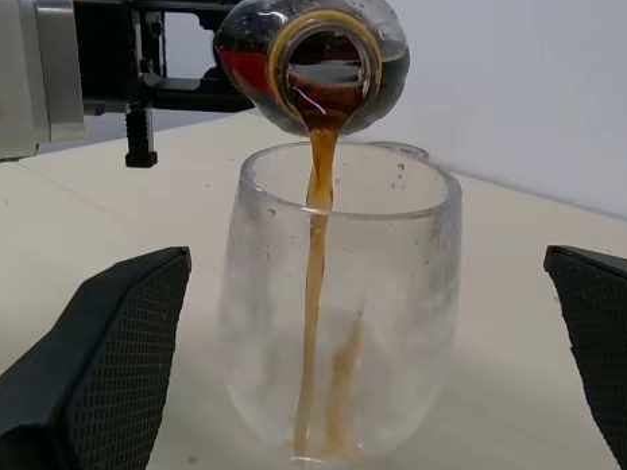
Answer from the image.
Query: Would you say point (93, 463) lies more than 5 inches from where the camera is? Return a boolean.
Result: False
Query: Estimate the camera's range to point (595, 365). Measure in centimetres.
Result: Approx. 8.6 centimetres.
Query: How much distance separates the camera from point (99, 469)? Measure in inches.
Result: Approx. 2.6 inches.
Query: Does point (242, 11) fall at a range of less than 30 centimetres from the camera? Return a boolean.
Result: True
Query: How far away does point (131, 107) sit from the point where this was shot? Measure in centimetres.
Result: Approx. 18.8 centimetres.
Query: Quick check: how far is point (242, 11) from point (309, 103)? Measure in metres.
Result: Approx. 0.036 metres.
